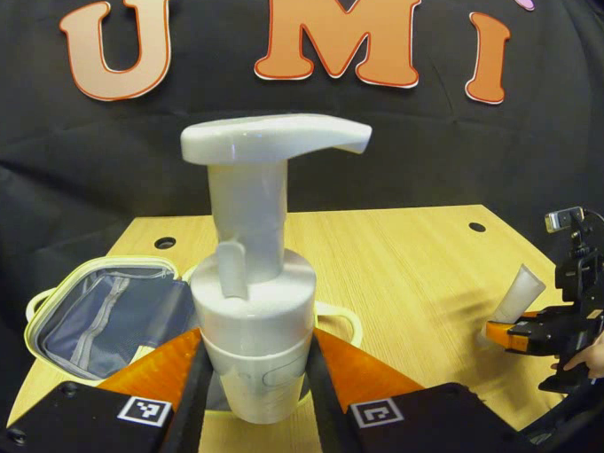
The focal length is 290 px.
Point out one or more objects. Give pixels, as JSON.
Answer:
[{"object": "tube", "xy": [519, 292]}]

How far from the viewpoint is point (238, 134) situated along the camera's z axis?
71 mm

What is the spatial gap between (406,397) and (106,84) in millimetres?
723

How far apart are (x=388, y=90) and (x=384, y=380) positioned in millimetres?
615

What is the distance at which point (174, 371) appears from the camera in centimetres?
9.4

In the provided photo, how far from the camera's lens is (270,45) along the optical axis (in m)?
0.460

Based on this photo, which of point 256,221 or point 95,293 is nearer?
point 256,221

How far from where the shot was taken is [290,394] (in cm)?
13.3

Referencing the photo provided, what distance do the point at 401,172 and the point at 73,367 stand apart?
2.586 ft

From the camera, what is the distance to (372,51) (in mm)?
470

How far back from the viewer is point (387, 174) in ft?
2.159

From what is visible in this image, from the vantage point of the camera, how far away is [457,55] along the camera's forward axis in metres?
0.481

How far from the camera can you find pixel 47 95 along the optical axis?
0.408m

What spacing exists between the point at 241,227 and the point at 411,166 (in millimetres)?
653

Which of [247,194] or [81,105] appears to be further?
[81,105]

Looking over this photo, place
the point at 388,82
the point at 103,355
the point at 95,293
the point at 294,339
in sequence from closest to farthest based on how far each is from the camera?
1. the point at 294,339
2. the point at 103,355
3. the point at 95,293
4. the point at 388,82

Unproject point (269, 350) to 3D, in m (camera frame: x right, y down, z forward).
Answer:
(-0.011, 0.055, 0.100)

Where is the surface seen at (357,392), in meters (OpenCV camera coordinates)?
(0.023, 0.070, 0.088)
